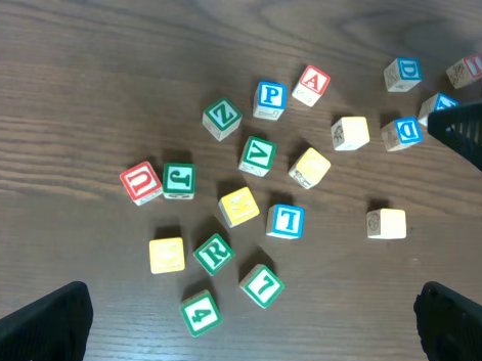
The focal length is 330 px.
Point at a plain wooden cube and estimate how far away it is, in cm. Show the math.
Pixel: (386, 219)
Edge pixels: (386, 209), (386, 238)
Size in the image = 238 - 209 = 29 px
Physical size ≈ 3.2 cm
Depth = focal length · physical size / size in the image = 330 · 3.2 / 29 = 36.4 cm
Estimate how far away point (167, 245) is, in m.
0.310
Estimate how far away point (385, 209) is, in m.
0.392
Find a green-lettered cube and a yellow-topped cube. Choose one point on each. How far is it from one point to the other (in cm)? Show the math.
Green-lettered cube: at (200, 311), depth ≈ 30.3 cm
Yellow-topped cube: at (165, 249), depth ≈ 30.9 cm
Gap in the image plane ≈ 6.5 cm
Depth gap = 30.9 - 30.3 = 0.6 cm
Straight-line distance = √(gap in the image plane² + depth gap²) = √(6.5² + 0.6²) = 6.5 cm
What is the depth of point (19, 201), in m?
0.321
